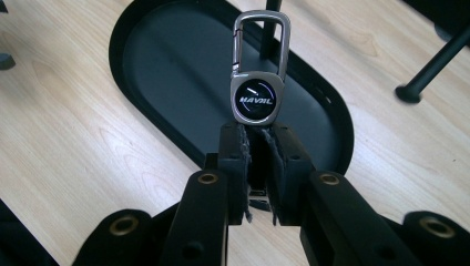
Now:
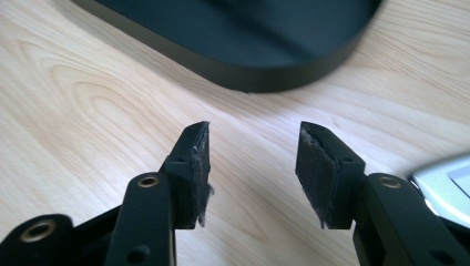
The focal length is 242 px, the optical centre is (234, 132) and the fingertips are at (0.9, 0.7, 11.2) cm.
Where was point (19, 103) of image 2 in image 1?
[105, 180]
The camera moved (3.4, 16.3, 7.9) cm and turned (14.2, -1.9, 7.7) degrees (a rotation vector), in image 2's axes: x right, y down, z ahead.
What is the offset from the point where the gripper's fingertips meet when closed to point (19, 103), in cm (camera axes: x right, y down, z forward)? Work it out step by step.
In image 1: (105, 180)
Lens distortion: small
Corrected for the turn = (105, 180) rotated by (-14.2, 1.9, -7.7) degrees = (116, 264)
Disparity in y = 264 − 103 = 161 px
Pixels from centre = 264 − 132 = 132 px
Depth = (focal length × move down − pixels from centre × move ahead) ÷ disparity = (242 × 16.3 − 132 × 7.9) ÷ 161 = (3944.6 − 1042.8) ÷ 161 = 2901.8 ÷ 161 = 18.0 cm
Right of the camera ≈ -16.2 cm
Down from the camera ≈ -2.2 cm
From the fingertips = (right, down, depth) − fingertips = (-16.2, -2.2, 18.0) − (0.9, 0.7, 11.2) = (-17.1, -2.9, 6.8) cm
Between the fingers? no
